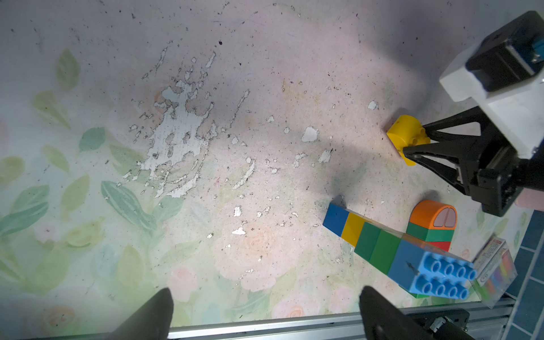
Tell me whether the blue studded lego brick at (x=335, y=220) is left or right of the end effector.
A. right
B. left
A
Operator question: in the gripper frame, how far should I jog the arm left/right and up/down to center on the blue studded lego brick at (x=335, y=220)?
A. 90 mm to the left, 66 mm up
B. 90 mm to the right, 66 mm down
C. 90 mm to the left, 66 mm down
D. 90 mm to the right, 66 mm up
B
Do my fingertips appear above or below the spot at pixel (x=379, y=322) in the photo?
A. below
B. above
B
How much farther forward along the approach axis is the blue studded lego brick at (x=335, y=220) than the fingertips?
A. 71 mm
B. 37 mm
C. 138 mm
C
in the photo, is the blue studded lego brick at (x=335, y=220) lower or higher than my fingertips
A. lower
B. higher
B
